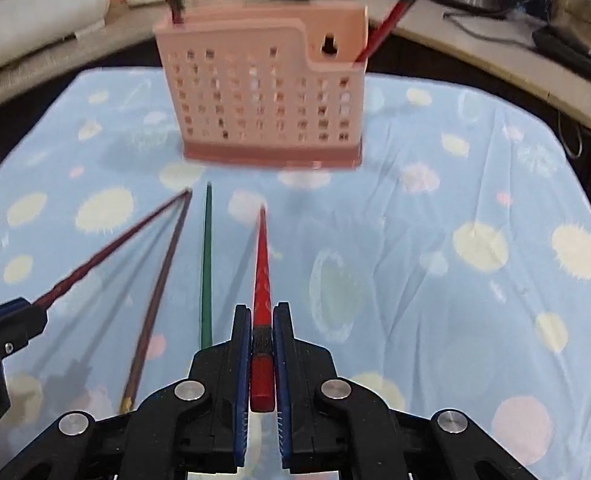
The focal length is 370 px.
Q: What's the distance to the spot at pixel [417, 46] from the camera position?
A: 0.678 meters
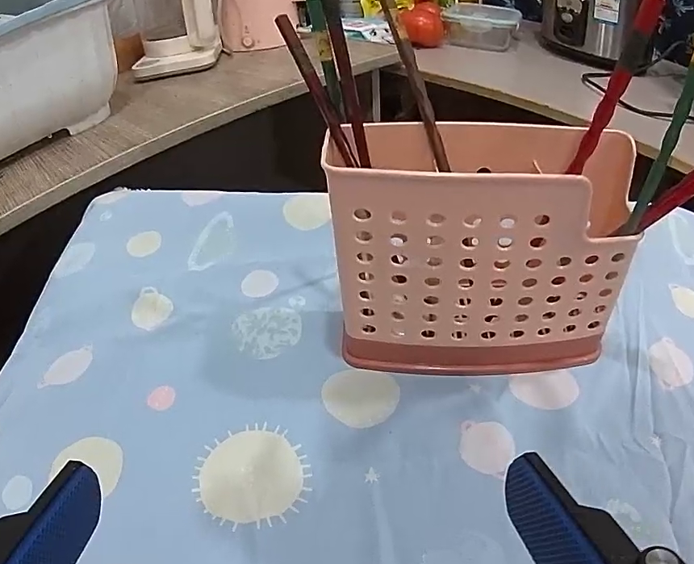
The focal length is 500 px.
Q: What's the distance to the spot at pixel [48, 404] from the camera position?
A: 0.298 meters
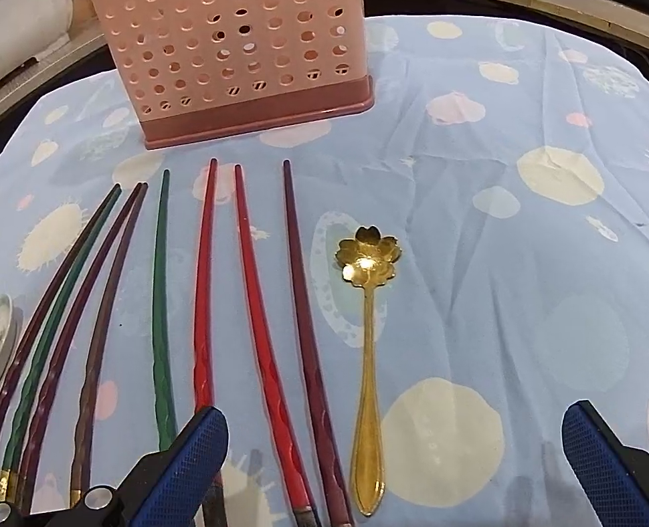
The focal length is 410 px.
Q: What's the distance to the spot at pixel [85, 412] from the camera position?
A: 0.158 meters
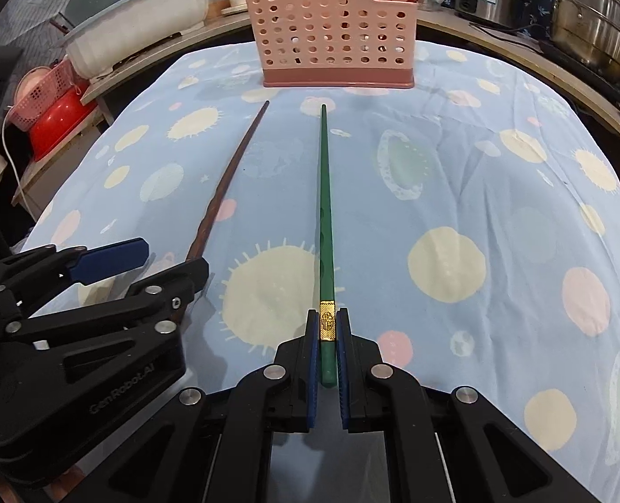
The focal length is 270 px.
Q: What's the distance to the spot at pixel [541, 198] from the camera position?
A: 0.146 meters
